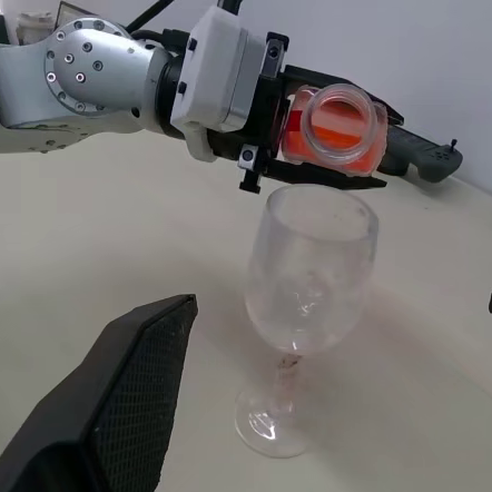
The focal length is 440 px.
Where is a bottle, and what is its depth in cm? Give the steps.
Position in the image: (336, 127)
Edges: (289, 116), (385, 138)
Apparent size = √((385 − 289)² + (138 − 116)²) = 98 px
True size ≈ 5.2 cm
Distance from the camera = focal length × true size ÷ apparent size = 440 × 5.2 ÷ 98 = 23.3 cm
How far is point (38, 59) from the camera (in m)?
0.240
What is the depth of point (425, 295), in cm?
45.6
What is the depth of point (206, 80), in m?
0.185
